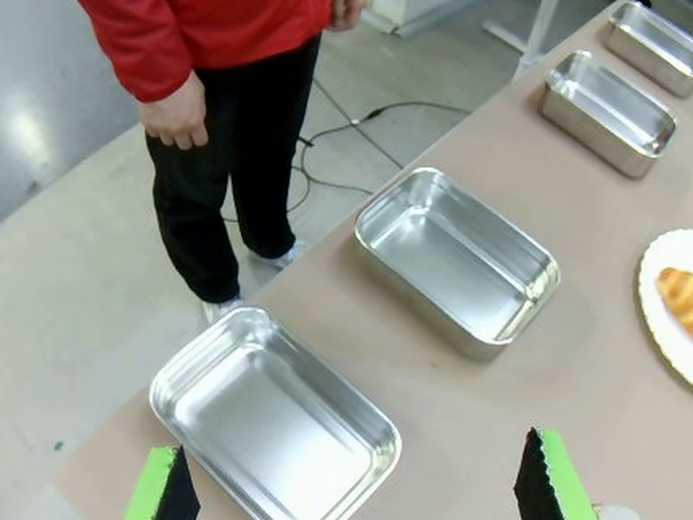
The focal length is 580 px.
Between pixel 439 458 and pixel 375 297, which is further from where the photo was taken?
pixel 375 297

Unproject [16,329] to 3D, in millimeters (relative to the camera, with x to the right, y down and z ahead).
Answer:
(-913, 181, 1433)

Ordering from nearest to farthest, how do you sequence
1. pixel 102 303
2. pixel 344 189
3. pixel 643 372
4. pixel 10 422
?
1. pixel 643 372
2. pixel 10 422
3. pixel 102 303
4. pixel 344 189

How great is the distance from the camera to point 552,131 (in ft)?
2.39

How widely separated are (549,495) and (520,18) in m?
2.70

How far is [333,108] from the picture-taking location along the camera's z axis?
196.6cm

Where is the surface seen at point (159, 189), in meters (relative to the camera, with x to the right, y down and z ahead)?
(-0.352, -0.138, 1.066)

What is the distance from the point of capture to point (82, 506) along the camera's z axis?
1.394ft

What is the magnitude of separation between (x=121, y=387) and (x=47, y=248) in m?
0.52

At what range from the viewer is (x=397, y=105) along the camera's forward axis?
2004 mm

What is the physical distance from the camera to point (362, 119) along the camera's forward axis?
76.89 inches

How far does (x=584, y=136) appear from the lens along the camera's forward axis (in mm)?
705

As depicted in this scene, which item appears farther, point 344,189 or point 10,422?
point 344,189

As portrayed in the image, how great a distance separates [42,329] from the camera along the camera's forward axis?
1.44 meters

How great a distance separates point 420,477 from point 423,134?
5.253ft

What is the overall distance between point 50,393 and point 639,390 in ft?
4.45

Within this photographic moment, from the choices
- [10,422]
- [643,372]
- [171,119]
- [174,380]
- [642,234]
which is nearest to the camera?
[174,380]

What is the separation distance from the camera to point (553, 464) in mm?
118

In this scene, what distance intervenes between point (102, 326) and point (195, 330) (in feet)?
0.86

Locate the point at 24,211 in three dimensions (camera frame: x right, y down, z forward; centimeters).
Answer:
(-100.6, -16.6, 164.1)

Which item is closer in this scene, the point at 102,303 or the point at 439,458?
the point at 439,458

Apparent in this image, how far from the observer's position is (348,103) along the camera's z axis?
199.0cm

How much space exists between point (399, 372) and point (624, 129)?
1.650 feet
